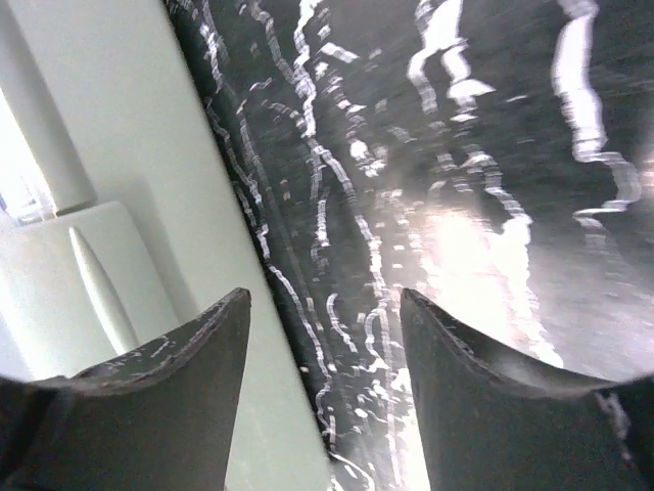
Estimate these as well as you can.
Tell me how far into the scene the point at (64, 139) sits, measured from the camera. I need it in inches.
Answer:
6.7 in
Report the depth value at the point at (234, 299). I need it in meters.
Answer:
0.132 m
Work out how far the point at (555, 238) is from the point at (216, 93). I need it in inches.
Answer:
7.7 in
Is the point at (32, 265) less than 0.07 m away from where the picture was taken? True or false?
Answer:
false
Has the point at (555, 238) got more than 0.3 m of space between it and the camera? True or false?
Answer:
false
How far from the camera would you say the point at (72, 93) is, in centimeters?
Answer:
17.5 cm
